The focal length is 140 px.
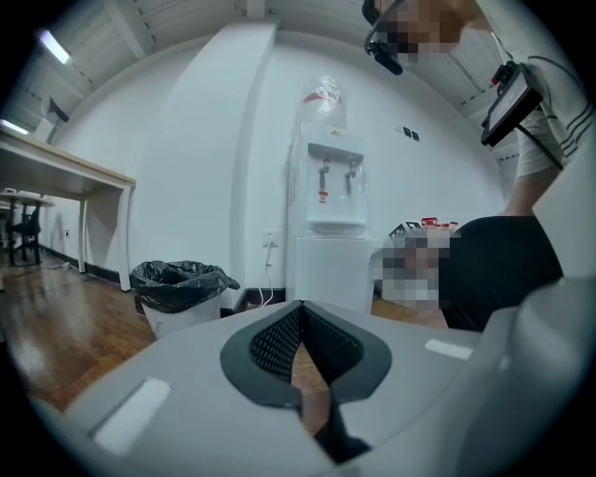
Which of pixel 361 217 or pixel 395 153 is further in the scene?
pixel 395 153

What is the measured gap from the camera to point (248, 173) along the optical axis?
711mm

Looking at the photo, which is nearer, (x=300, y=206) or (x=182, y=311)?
(x=182, y=311)

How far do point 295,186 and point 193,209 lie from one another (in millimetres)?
400

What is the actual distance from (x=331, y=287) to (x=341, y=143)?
21.56 inches

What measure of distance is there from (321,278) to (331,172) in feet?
1.269

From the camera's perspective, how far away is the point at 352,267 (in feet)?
1.622

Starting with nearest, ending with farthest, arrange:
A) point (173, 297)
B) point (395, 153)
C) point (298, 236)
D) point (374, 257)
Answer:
point (173, 297)
point (298, 236)
point (374, 257)
point (395, 153)

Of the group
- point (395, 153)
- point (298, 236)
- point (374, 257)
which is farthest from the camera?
point (395, 153)

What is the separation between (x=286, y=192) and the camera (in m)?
0.753

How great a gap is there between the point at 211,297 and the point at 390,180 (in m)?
1.174

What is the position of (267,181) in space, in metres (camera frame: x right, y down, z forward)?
(-0.171, -0.304, 0.731)

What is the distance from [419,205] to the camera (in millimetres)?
896

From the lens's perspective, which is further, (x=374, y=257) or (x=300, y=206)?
(x=374, y=257)

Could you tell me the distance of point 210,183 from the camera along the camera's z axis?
1.542ft

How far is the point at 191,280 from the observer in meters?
0.280

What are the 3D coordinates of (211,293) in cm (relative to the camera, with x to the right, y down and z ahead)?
(-22.6, 14.9, 31.6)

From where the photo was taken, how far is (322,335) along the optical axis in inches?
3.21

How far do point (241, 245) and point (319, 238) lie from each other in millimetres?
407

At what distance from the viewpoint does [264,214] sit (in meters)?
0.737

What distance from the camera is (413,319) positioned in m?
0.522

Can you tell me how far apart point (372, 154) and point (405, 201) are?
0.419 metres

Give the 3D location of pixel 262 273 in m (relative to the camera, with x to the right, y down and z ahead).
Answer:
(-0.204, 0.205, 0.749)
